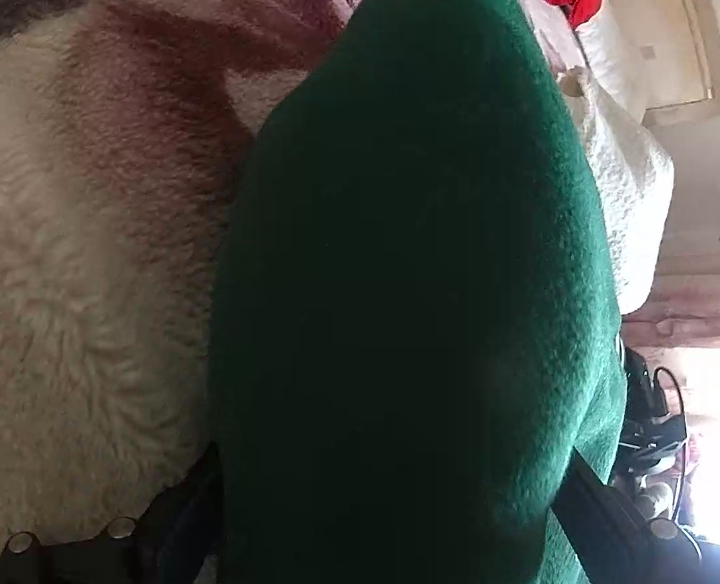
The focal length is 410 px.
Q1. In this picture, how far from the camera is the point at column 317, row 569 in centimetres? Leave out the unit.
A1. 6.9

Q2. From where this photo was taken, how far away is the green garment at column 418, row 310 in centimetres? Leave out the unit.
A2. 7.3

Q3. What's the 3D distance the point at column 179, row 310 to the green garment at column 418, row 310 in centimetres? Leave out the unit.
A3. 6.9

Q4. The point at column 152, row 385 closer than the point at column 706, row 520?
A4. yes

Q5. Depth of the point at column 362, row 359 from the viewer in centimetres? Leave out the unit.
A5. 7.4

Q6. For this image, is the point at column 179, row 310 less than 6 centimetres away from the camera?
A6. no

